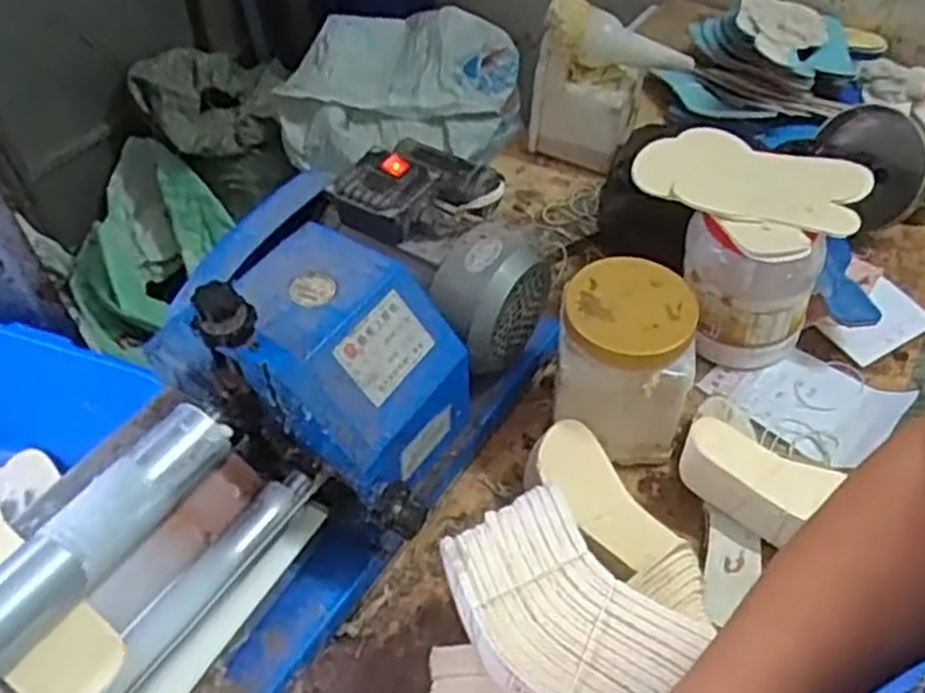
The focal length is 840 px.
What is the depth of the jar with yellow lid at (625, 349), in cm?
78.0
